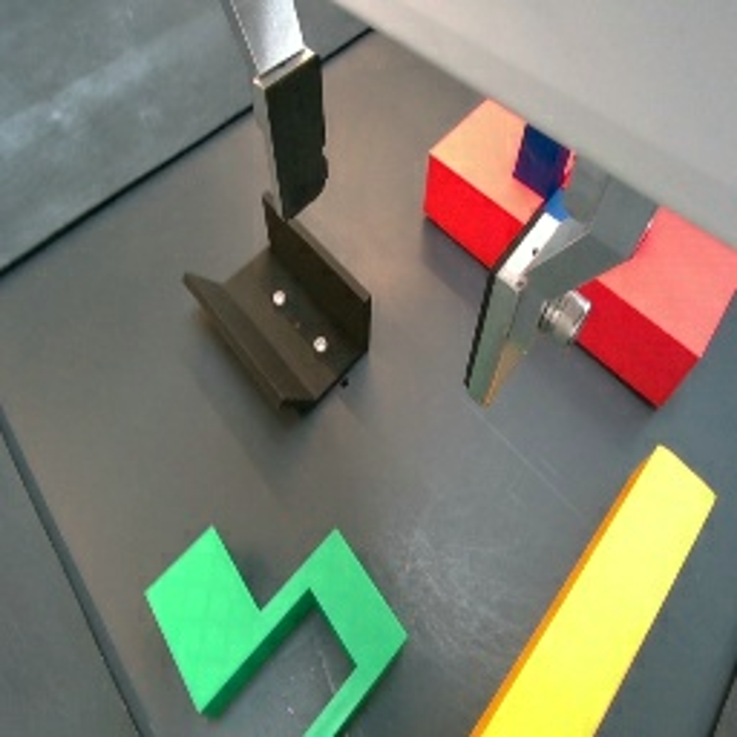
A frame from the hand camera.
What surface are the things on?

A dark grey, lightly scratched flat surface

Which of these is closer to the viewer: the bar seen at (608, 614) or the point seen at (487, 182)?

The bar, by the look of it.

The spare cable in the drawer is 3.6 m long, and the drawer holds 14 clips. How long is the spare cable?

3.6 m

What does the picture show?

A robot gripper above a dark surface holding a black bracket-like fixture and red, green and yellow shaped pieces.

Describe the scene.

Metal gripper fingers reach in from the top over a dark grey surface. A black angled holder with two screws sits near the middle, with red block shapes to its right, partly hidden by the gripper. In the foreground are a green angular piece and a long yellow bar, both cut off by the bottom edge.

How far is the bar seen at (608, 614) away from the dark fixture seen at (283, 315)?

They're about 26.8 cm apart.

How far into the scene is the dark fixture seen at (283, 315), counting from the camera?

36.7 cm.

